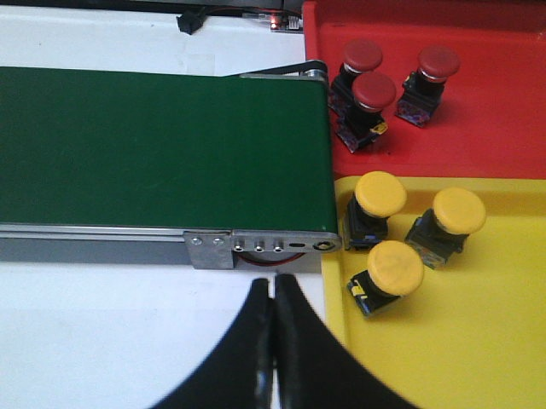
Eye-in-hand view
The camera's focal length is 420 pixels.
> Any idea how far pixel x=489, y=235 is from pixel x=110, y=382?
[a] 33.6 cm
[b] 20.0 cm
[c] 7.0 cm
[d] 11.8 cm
[a] 33.6 cm
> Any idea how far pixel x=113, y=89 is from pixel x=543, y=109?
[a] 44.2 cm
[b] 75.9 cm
[a] 44.2 cm
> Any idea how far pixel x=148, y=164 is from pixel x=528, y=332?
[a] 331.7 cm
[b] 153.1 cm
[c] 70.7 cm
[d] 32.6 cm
[d] 32.6 cm
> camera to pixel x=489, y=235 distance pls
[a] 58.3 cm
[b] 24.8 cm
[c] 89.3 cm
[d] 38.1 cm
[d] 38.1 cm
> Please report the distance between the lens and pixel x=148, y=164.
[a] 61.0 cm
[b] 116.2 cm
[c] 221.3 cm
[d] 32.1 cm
[d] 32.1 cm
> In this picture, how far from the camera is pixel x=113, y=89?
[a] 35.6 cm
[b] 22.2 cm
[a] 35.6 cm
